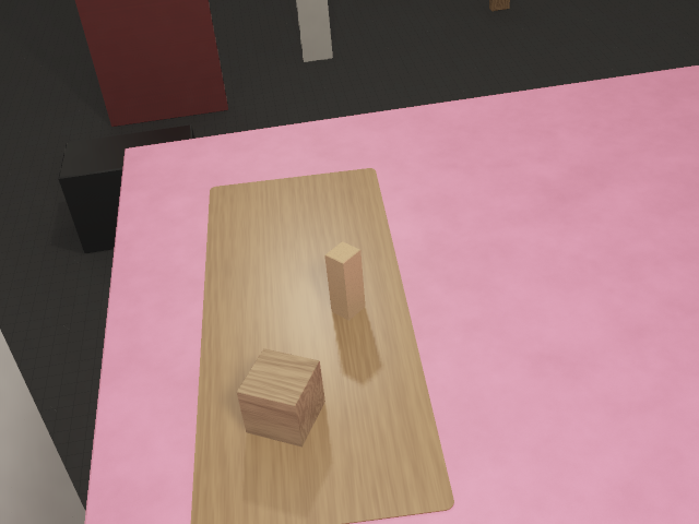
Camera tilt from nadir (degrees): 51
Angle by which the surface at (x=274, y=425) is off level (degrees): 90
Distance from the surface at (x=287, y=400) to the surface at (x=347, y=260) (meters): 0.161
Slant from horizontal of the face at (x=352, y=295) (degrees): 89
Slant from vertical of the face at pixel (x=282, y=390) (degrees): 90
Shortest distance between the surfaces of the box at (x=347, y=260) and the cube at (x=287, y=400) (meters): 0.104
